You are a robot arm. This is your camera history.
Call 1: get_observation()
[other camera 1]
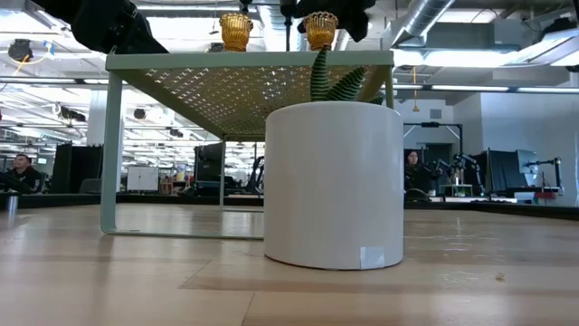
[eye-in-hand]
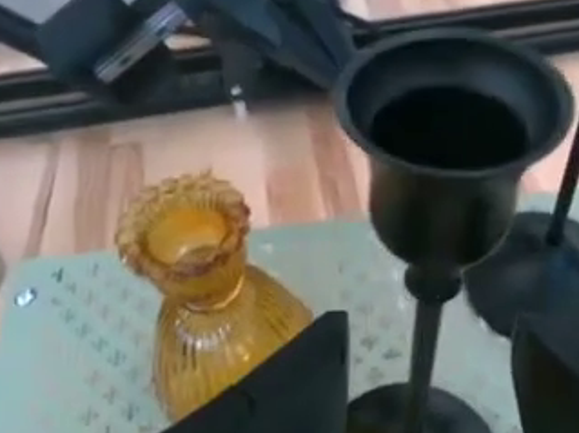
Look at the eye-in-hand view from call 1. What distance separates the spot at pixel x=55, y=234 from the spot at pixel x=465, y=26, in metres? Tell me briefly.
approx 0.430 m
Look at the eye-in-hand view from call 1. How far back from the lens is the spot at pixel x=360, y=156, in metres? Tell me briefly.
0.502 m from the camera.
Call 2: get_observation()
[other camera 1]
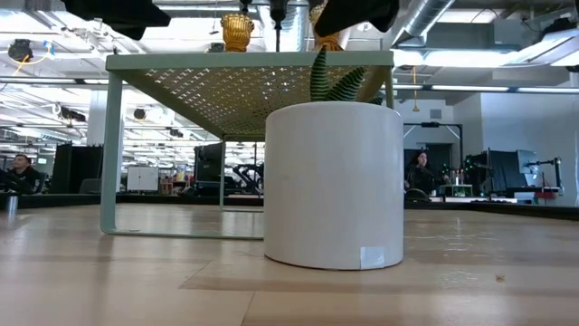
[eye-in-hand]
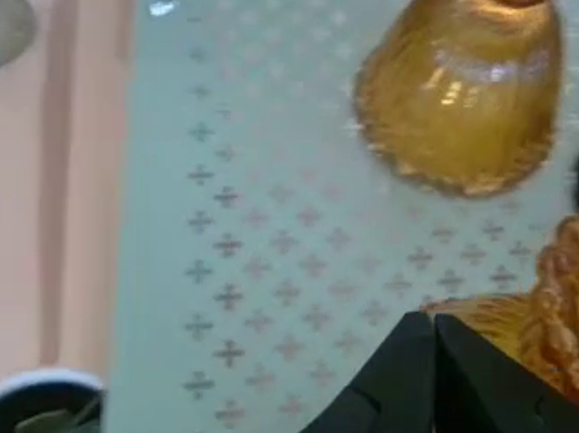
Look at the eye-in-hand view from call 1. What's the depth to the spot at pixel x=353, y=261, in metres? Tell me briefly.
Looks like 0.263 m.
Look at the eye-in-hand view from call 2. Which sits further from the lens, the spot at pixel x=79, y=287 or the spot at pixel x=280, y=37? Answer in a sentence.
The farther one is the spot at pixel x=79, y=287.
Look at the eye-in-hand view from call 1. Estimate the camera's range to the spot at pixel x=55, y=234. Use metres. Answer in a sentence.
It's about 0.492 m away.
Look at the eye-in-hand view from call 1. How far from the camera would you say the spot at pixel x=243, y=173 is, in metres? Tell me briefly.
Approximately 0.510 m.
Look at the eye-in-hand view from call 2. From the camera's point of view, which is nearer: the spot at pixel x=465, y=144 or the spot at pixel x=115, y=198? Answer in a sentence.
The spot at pixel x=465, y=144 is the nearer one.
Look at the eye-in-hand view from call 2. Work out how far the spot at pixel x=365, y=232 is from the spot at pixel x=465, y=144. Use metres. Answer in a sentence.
It's about 0.039 m.
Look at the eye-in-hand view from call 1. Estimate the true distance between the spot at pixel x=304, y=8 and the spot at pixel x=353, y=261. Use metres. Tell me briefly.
Just about 0.109 m.
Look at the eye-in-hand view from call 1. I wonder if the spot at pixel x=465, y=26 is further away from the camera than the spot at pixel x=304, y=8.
Yep
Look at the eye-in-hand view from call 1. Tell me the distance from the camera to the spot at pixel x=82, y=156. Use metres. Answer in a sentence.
The spot at pixel x=82, y=156 sits about 0.550 m away.
